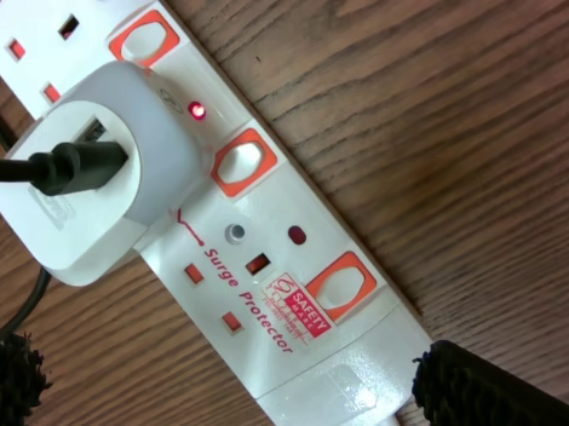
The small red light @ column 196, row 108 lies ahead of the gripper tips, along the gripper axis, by 7 cm.
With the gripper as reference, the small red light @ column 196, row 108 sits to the left.
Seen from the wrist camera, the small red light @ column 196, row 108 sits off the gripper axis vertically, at 5 cm up.
